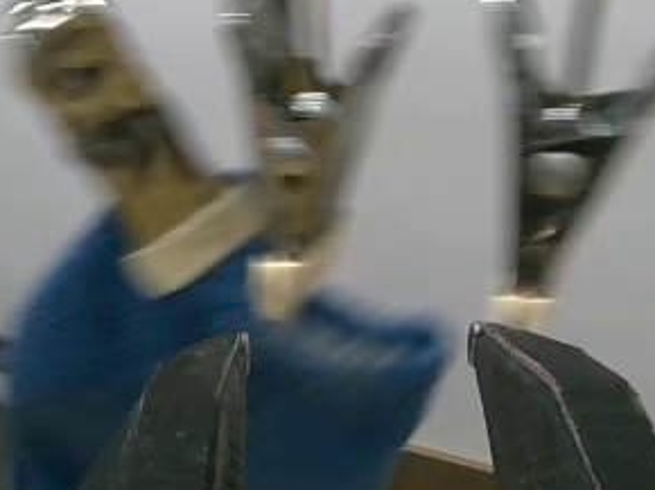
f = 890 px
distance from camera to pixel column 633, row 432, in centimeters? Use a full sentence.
In camera coordinates, pixel column 633, row 432 has a depth of 7.6 centimeters.

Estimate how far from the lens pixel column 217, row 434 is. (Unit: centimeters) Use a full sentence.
From the look of it, pixel column 217, row 434 is 7.7 centimeters from the camera.

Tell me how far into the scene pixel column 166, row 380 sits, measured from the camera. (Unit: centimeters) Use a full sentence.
The range from the camera to pixel column 166, row 380 is 8.5 centimeters.

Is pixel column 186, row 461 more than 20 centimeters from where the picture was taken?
no

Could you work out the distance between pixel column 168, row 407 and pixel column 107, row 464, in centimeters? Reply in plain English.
Straight-line distance, pixel column 168, row 407 to pixel column 107, row 464: 0.8 centimeters.

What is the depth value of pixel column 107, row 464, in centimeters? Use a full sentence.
The camera sees pixel column 107, row 464 at a depth of 7.5 centimeters.

